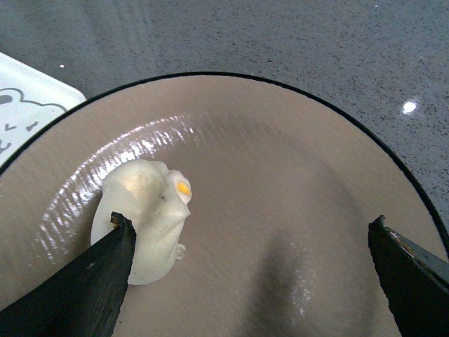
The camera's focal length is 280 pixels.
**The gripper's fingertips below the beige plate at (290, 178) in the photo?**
Yes.

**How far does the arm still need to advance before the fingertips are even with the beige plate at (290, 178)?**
The beige plate is 2.5 inches ahead.

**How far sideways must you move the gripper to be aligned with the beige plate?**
Estimate: 1.2 inches to the right.

